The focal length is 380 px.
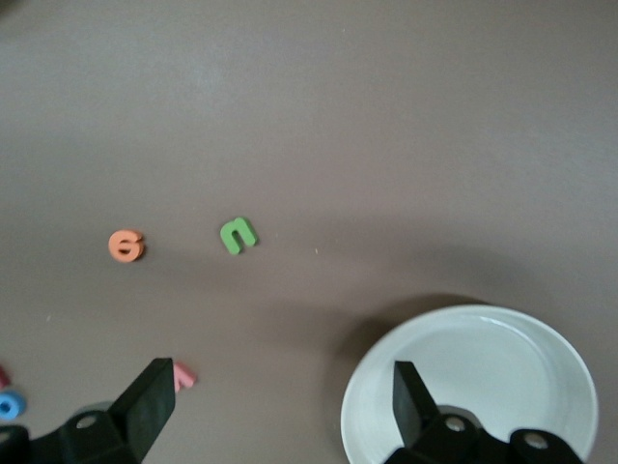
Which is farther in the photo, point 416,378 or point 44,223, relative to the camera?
point 44,223

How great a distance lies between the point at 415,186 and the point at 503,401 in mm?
196

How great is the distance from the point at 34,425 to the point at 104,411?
1.082 ft

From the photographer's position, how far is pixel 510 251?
0.289 m

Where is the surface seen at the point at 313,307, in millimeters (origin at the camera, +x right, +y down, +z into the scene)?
(2, 61, 307)

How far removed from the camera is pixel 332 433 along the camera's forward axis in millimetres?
329

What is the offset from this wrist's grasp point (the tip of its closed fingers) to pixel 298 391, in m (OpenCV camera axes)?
(0.000, 0.077, 0.159)

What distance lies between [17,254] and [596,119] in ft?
1.530

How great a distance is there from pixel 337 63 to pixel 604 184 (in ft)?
0.715

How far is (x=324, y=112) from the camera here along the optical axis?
276 millimetres

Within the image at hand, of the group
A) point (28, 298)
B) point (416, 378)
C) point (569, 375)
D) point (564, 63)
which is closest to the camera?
point (416, 378)

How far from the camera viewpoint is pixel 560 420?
0.301 m

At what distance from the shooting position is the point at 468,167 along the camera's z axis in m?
0.279

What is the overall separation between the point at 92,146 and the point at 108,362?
0.186m

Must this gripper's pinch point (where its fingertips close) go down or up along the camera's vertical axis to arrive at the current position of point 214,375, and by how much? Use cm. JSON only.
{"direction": "down", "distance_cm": 6.4}

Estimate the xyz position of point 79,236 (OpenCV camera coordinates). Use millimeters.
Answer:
(-191, 2, 305)

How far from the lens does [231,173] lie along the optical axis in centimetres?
28.8

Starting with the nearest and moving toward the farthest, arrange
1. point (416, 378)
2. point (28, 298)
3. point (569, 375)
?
point (416, 378)
point (569, 375)
point (28, 298)

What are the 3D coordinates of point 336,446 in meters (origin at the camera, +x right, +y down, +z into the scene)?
(0.022, 0.190, 0.332)

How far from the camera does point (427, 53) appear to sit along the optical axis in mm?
265

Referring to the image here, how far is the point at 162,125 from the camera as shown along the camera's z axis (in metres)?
0.284

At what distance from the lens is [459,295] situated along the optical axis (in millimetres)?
298

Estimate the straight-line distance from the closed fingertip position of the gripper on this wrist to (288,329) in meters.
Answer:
0.149

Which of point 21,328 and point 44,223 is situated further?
point 21,328

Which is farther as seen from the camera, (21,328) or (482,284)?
(21,328)

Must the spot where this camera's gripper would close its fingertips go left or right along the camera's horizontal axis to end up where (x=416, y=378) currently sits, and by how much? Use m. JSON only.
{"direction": "right", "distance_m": 0.048}

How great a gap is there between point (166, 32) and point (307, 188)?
0.502 ft
